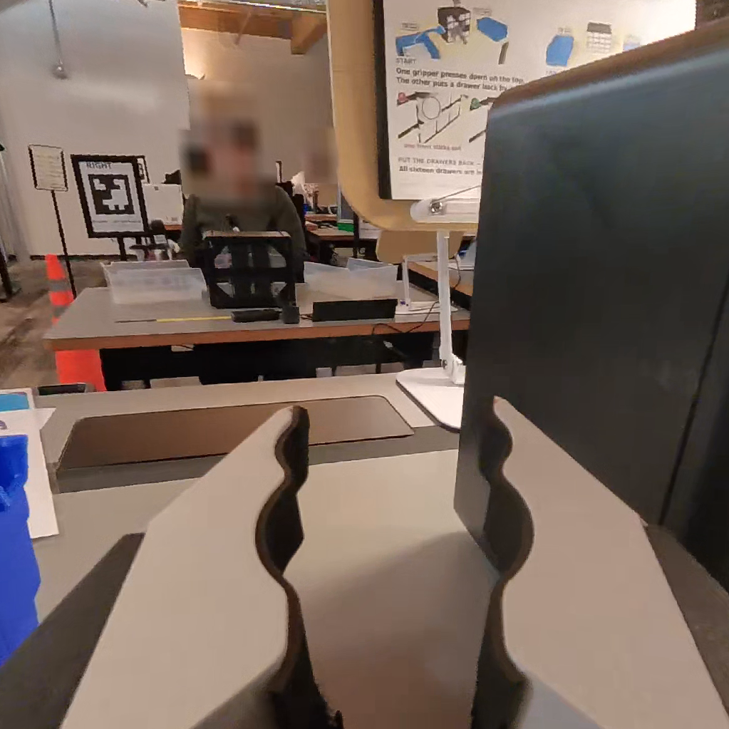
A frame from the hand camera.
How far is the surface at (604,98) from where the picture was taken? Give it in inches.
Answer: Approximately 7.2 inches.
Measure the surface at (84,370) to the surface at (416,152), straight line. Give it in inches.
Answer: Roughly 90.8 inches in a straight line.
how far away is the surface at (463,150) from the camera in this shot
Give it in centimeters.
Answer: 52.9 centimeters, roughly.
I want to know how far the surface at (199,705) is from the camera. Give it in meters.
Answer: Maybe 0.062 meters.
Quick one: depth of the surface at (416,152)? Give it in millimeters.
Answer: 519 millimeters from the camera.
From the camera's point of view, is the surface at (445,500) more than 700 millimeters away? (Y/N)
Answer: N
